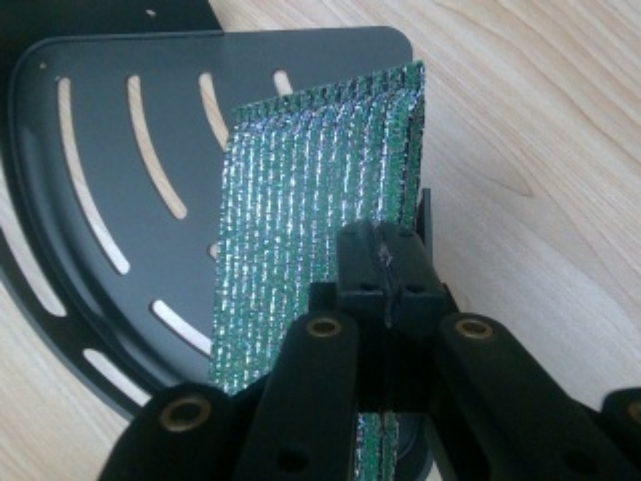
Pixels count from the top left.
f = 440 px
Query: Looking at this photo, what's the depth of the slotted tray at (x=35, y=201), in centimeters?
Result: 23.3
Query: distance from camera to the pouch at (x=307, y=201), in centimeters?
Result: 14.2
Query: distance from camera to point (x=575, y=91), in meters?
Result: 0.216
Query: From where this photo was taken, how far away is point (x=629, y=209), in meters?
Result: 0.206
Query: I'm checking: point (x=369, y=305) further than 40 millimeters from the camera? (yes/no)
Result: Yes.
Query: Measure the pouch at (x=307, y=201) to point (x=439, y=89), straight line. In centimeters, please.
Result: 12.3
